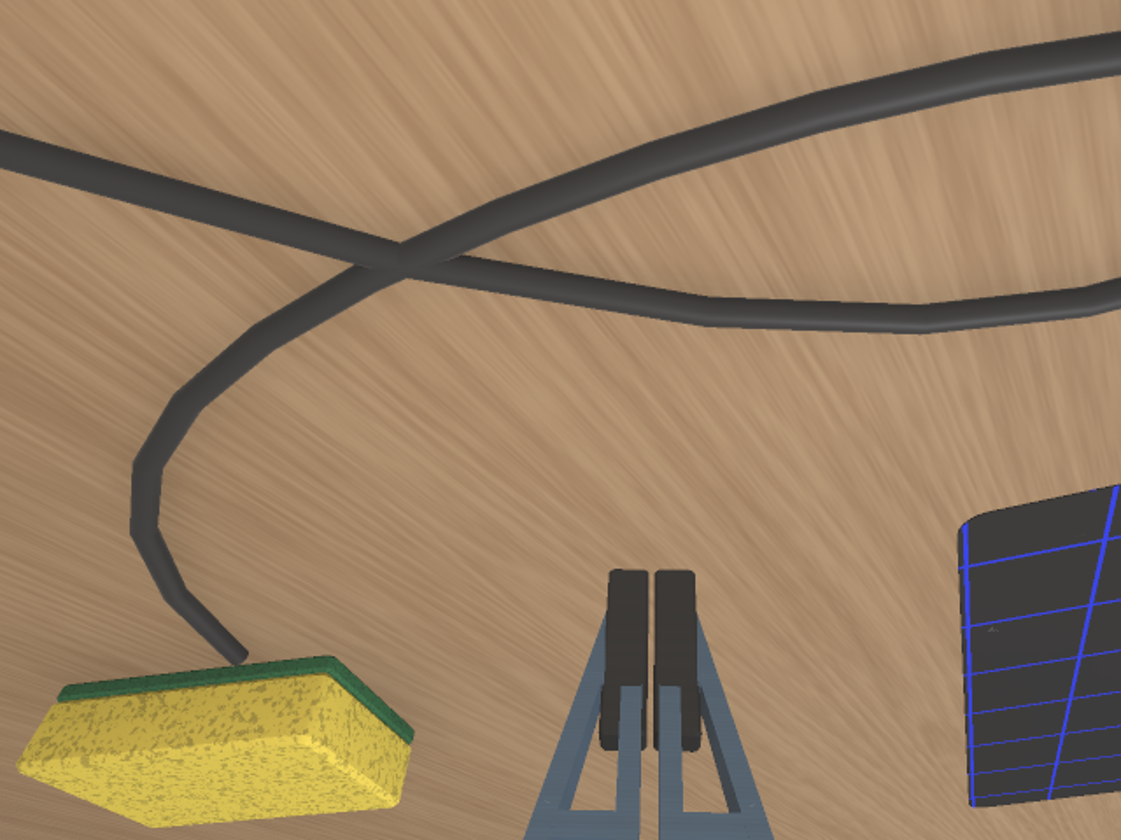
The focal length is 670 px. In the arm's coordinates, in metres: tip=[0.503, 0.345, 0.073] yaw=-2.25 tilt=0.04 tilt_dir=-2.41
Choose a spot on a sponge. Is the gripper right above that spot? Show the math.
Sponge: pixel (225, 744)
Spot straight below the gripper: (646, 407)
Gap right in the picture ≈ -0.142 m
Gap up in the picture ≈ -0.124 m
Picture right, in the arm's axes = (cos(yaw), sin(yaw)) = (cos(-2.25), sin(-2.25)) = (-0.628, -0.778)
Picture up, in the arm's axes = (-sin(yaw), cos(yaw)) = (0.778, -0.628)
Move = gap right × picture right + gap up × picture up = -0.142 × (-0.628, -0.778) + (-0.124) × (0.778, -0.628) = (-0.007, 0.188) m
New position = tip + move = (0.503, 0.345) + (-0.007, 0.188) = (0.496, 0.533) m
Distance to move = √((-0.007)² + 0.188²) = 0.188 m
Lined up (within 0.02 m)? 0.188 ≥ 0.02, so no
